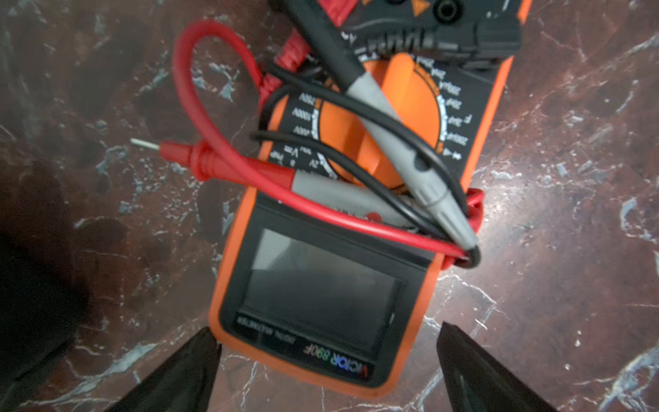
What's the depth to the spot at <461, 101> in meters?
0.079

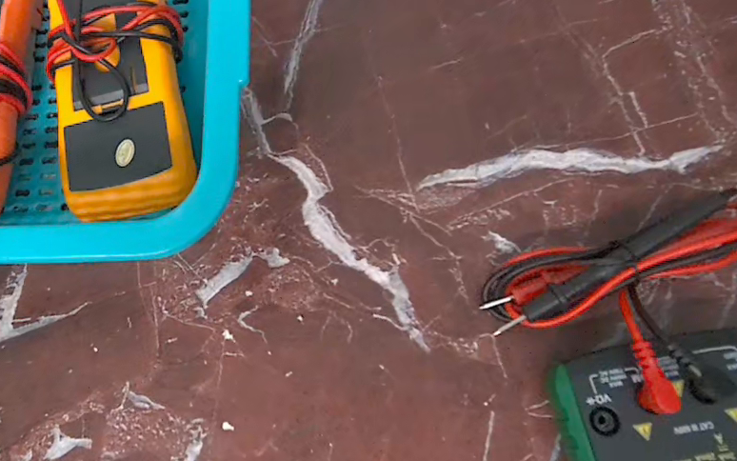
What's the depth to the spot at <687, 455> in meters?
0.290

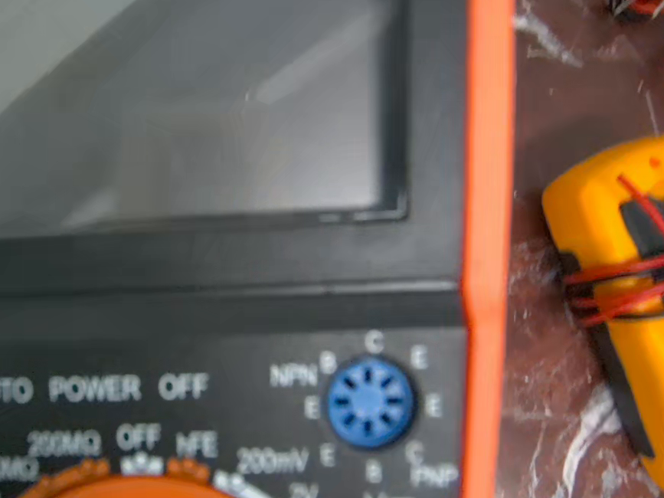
What's the depth to the spot at <107, 65> in meters?
0.056

